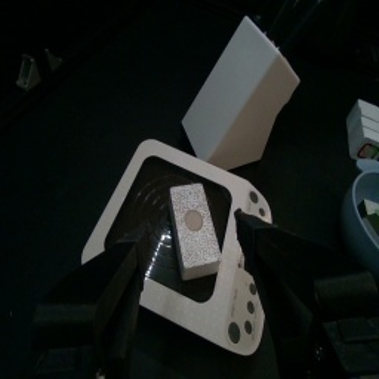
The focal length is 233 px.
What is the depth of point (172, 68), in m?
0.442
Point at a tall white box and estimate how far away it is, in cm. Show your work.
Position in the image: (242, 89)
Edges: (207, 78), (274, 118)
Size in the image = √((274 − 207)² + (118 − 78)²) = 78 px
Physical size ≈ 9.4 cm
Depth = focal length × physical size ÷ size in the image = 233 × 9.4 ÷ 78 = 28.1 cm
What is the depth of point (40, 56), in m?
0.353
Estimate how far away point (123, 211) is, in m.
0.247
